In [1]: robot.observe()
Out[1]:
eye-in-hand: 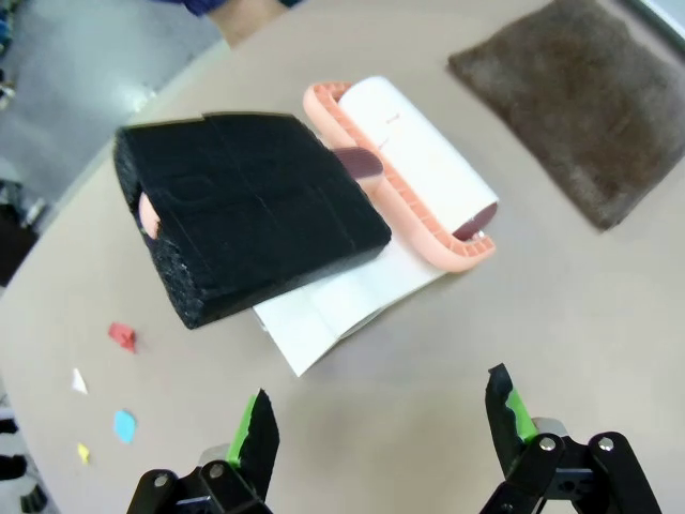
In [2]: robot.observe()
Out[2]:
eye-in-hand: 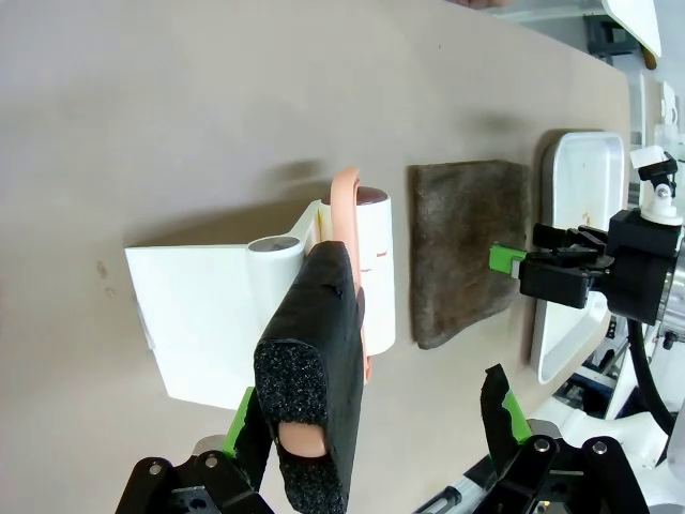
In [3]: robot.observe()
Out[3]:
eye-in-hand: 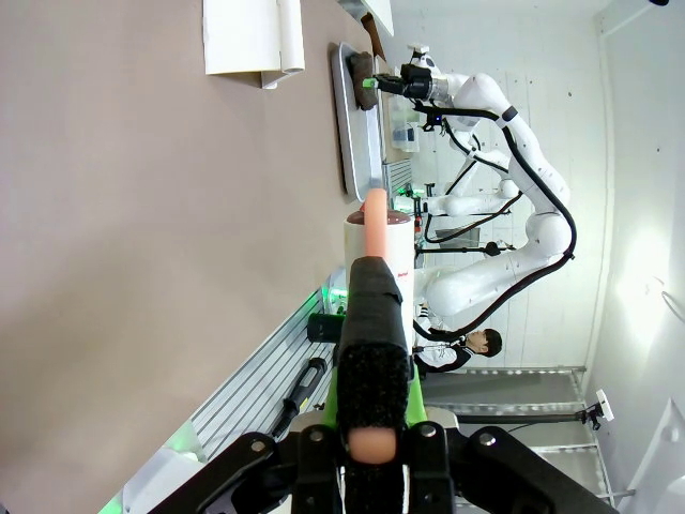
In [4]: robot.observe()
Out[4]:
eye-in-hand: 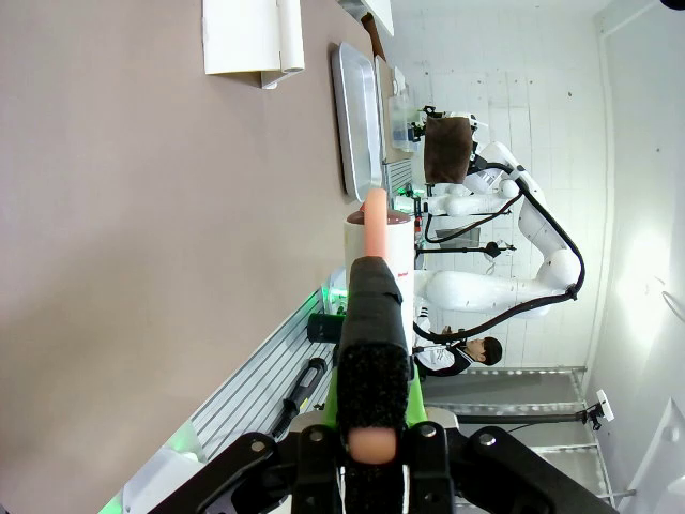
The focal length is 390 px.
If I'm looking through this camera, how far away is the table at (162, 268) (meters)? 0.325 metres
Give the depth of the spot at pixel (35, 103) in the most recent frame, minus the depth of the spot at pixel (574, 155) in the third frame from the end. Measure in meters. -0.277 metres
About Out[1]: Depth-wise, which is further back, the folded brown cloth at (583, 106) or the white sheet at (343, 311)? the folded brown cloth
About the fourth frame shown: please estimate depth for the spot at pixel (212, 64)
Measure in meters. 0.365 metres
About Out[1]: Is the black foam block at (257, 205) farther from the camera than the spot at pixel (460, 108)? no
